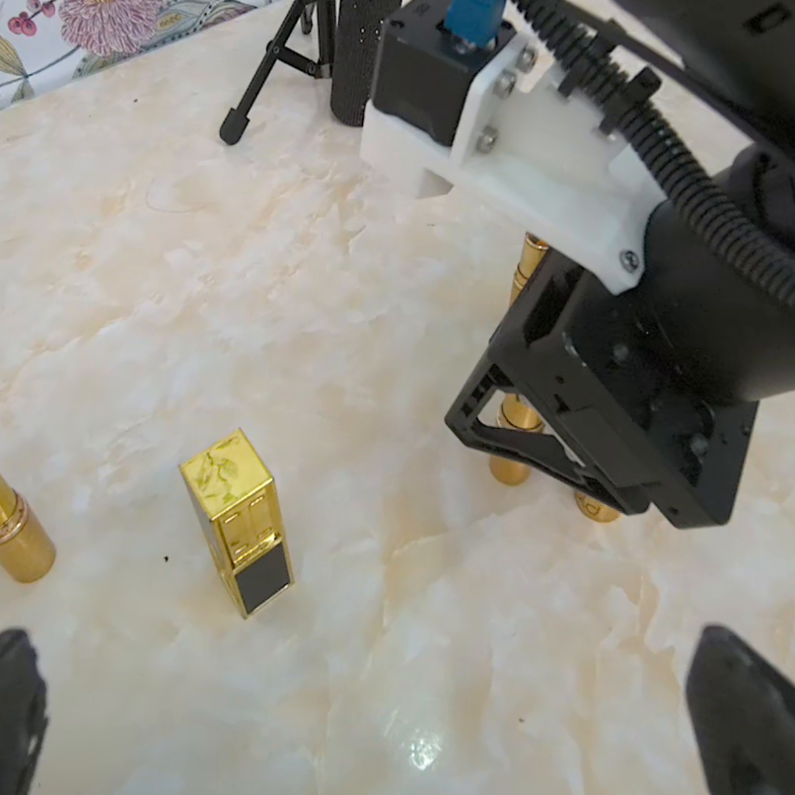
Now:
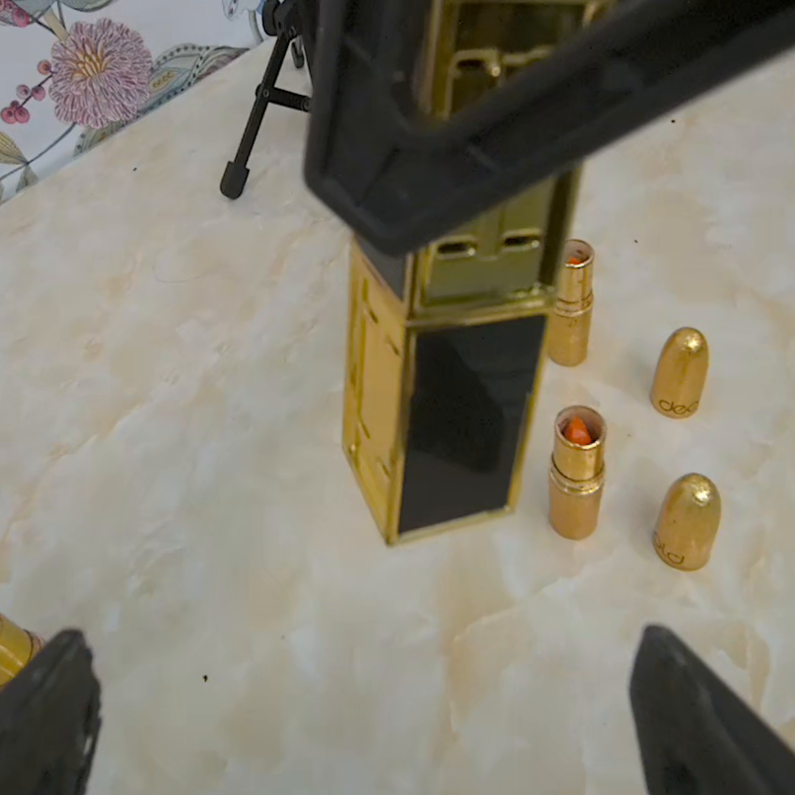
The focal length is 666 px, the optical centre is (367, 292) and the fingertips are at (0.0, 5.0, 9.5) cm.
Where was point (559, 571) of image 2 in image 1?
[492, 509]
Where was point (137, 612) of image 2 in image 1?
[107, 496]
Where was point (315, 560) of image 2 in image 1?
[276, 472]
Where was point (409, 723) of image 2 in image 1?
[347, 615]
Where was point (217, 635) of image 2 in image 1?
[180, 524]
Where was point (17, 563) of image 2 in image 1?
out of view
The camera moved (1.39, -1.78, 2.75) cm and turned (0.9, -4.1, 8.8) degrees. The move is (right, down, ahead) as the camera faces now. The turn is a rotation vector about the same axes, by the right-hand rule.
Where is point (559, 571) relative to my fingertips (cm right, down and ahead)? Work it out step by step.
In image 1: (492, 509)
Lens distortion: small
Without the rotation = (492, 509) rotated by (-0.9, 4.1, -8.8) degrees = (576, 499)
Disparity in y = 499 - 571 = -72 px
Pixels from centre = 499 - 292 = 207 px
Depth = (focal length * move down - pixels from centre * move ahead) / disparity = (666 * (-1.78) - 207 * 2.75) / (-72) = (-1185.48 - 569.25) / (-72) = -1754.73 / (-72) = 24.4 cm
Right of the camera ~ 7.1 cm
Down from the camera ~ 9.6 cm
Offset = (right, down, depth) - fingertips = (7.1, 9.6, 24.4) - (0.0, 5.0, 9.5) = (7.1, 4.6, 14.9) cm
Between the fingers? no
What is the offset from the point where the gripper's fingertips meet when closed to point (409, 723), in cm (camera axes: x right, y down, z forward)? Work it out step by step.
In image 1: (347, 615)
Lens distortion: small
Without the rotation = (347, 615) rotated by (-0.9, 4.1, -8.8) degrees = (446, 625)
Disparity in y = 625 - 723 = -98 px
Pixels from centre = 625 - 292 = 333 px
Depth = (focal length * move down - pixels from centre * move ahead) / disparity = (666 * (-1.78) - 333 * 2.75) / (-98) = (-1185.48 - 915.75) / (-98) = -2101.23 / (-98) = 21.4 cm
Right of the camera ~ 1.4 cm
Down from the camera ~ 13.0 cm
Offset = (right, down, depth) - fingertips = (1.4, 13.0, 21.4) - (0.0, 5.0, 9.5) = (1.4, 8.0, 11.9) cm
Between the fingers? no
